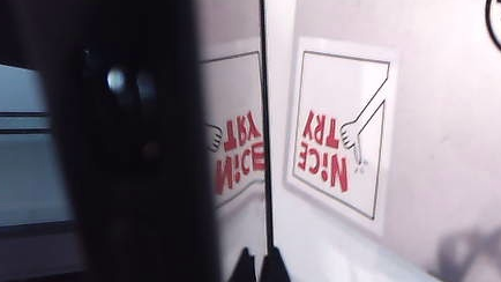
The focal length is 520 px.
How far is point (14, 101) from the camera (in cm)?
320.4
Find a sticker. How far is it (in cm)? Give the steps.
Location: (344, 80)
Opposite edges: (335, 210), (347, 43)
Size in the image = sqrt((347 - 335)^2 + (210 - 43)^2) = 167 px
Actual size ≈ 9.0 cm
Depth = focal length * actual size / size in the image = 520 * 9.0 / 167 = 28.0 cm
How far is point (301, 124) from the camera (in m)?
0.312
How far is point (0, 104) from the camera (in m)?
3.175
